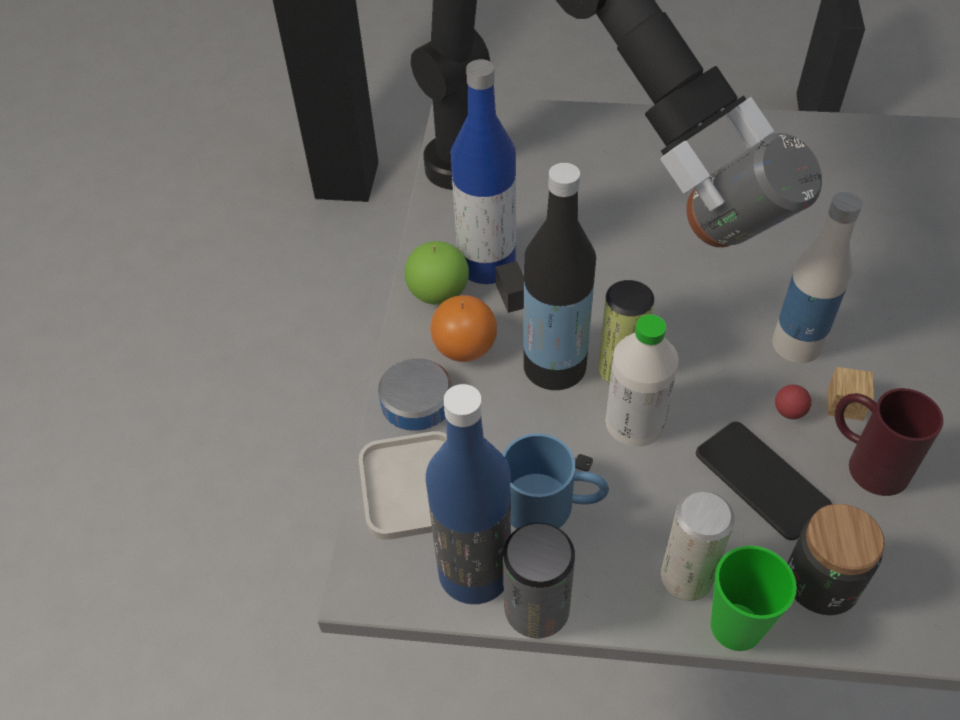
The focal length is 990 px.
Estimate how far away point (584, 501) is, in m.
1.049
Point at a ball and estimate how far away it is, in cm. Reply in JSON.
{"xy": [793, 401], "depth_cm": 110.5}
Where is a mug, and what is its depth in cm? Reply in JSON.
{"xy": [544, 475], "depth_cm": 109.1}
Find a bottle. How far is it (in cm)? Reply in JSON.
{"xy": [484, 181], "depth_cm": 114.1}
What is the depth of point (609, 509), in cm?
106.7
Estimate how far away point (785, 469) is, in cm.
108.3
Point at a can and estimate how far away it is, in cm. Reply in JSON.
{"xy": [538, 579], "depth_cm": 88.7}
